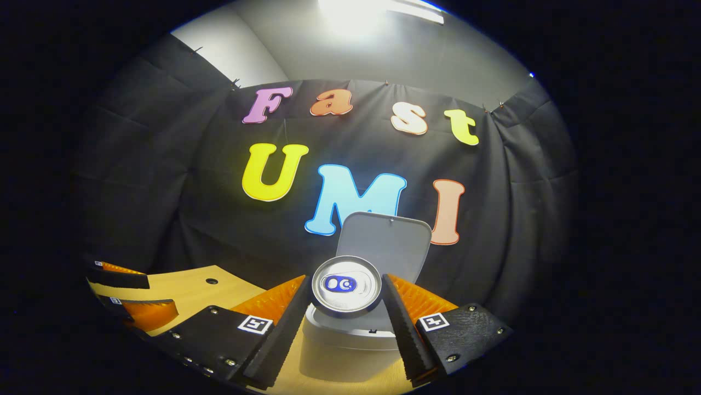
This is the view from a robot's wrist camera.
Of the surface at [268, 152] and the surface at [308, 290], the one with the larger depth is the surface at [268, 152].
The distance from the camera to the surface at [459, 167] is 655 mm.
From where the picture was taken, the surface at [326, 284] is about 129 mm away.
